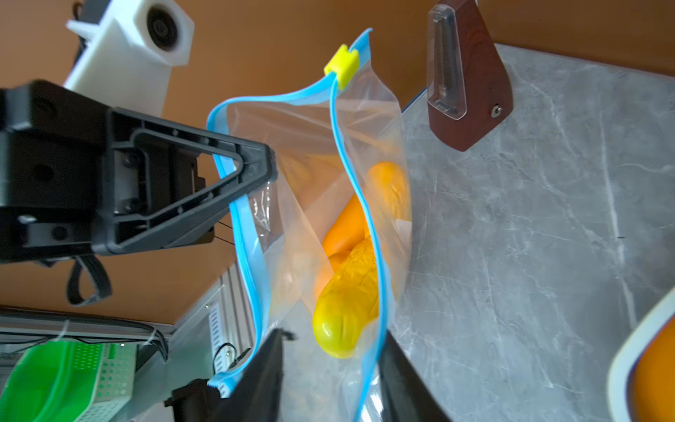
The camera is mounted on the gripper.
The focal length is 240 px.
which one is more distant the spot at pixel column 565, row 146 or the spot at pixel column 165, row 92
Answer: The spot at pixel column 565, row 146.
how far away is the spot at pixel column 135, row 42 from the camera in this shot
Answer: 130 mm.
How far is the spot at pixel column 565, row 146 located from the spot at pixel column 62, row 403?
Answer: 1008 mm.
Estimate depth: the spot at pixel column 484, row 57.
Answer: 317 mm.
The spot at pixel column 421, row 160 — depth?
Answer: 446 mm.
Depth to the spot at pixel column 62, row 403, please.
Answer: 489 mm.
Tell me the distance from the camera to the spot at pixel column 160, row 288.
Answer: 575 mm.
What's the spatial distance between the spot at pixel column 135, row 42 and the spot at pixel column 421, row 160?
Answer: 422 mm.
